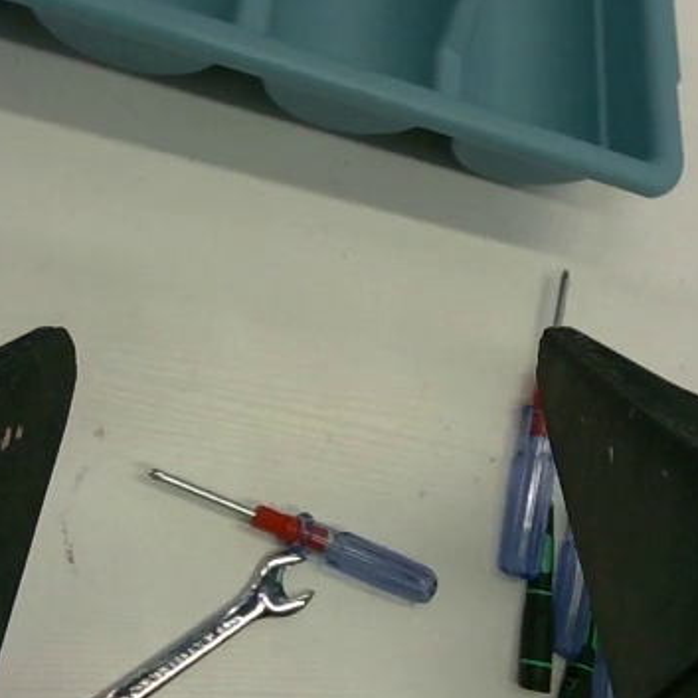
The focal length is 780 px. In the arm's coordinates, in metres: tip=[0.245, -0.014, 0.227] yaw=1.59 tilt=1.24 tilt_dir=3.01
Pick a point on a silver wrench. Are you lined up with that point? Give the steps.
Silver wrench: at (263, 598)
Where the gripper would land if it went straight down: (119, 448)
Gap right in the picture ≈ 0.073 m
Gap up in the picture ≈ -0.068 m
Picture right, in the arm's axes = (cos(yaw), sin(yaw)) = (cos(1.59), sin(1.59)) = (-0.019, 1.000)
Picture up, in the arm's axes = (-sin(yaw), cos(yaw)) = (-1.000, -0.019)
Move = gap right × picture right + gap up × picture up = 0.073 × (-0.019, 1.000) + (-0.068) × (-1.000, -0.019) = (0.067, 0.074) m
Target = tip + move = (0.245, -0.014) + (0.067, 0.074) = (0.312, 0.060) m
Distance to move = √(0.067² + 0.074²) = 0.100 m
Lined up (within 0.02 m)? 0.100 ≥ 0.02, so no
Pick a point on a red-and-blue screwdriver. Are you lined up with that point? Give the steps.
Red-and-blue screwdriver: at (352, 554)
Where the gripper would land if it went straight down: (119, 448)
Gap right in the picture ≈ 0.115 m
Gap up in the picture ≈ -0.049 m
Picture right, in the arm's axes = (cos(yaw), sin(yaw)) = (cos(1.59), sin(1.59)) = (-0.019, 1.000)
Picture up, in the arm's axes = (-sin(yaw), cos(yaw)) = (-1.000, -0.019)
Move = gap right × picture right + gap up × picture up = 0.115 × (-0.019, 1.000) + (-0.049) × (-1.000, -0.019) = (0.047, 0.116) m
Target = tip + move = (0.245, -0.014) + (0.047, 0.116) = (0.292, 0.102) m
Distance to move = √(0.047² + 0.116²) = 0.125 m
Lined up (within 0.02 m)? 0.125 ≥ 0.02, so no
